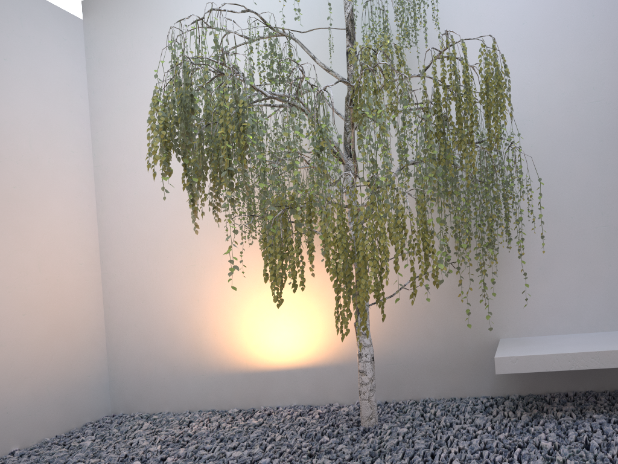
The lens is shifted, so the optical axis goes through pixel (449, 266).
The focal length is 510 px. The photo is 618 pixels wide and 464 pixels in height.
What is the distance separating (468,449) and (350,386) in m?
1.45

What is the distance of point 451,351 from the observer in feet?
12.3

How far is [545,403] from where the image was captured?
3.45 meters

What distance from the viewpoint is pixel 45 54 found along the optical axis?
3.78 metres

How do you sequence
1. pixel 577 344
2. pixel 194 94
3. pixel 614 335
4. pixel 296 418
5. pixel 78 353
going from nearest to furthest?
pixel 194 94, pixel 577 344, pixel 614 335, pixel 296 418, pixel 78 353

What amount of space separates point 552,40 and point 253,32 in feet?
7.48

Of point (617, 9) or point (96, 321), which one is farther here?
point (96, 321)

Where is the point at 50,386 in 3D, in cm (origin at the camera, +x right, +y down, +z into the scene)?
(-286, 86, 364)

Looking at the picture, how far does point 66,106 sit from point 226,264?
174 centimetres

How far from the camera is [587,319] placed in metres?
3.59

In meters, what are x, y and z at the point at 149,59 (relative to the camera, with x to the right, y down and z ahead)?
(-2.44, -1.65, 4.05)

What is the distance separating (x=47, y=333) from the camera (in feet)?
12.0

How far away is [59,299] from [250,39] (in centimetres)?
242

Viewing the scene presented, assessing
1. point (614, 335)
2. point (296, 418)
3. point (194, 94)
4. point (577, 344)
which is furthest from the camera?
point (296, 418)

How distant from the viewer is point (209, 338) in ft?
13.2

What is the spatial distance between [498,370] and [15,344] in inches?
128

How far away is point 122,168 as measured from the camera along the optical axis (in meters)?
4.10

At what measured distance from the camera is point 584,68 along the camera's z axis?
11.7 feet

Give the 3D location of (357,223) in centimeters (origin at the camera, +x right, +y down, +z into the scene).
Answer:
(-43, -19, 227)

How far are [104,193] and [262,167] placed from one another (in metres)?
2.36

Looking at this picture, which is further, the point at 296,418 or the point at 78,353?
the point at 78,353

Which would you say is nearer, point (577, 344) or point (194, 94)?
point (194, 94)

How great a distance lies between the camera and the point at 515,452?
8.42ft
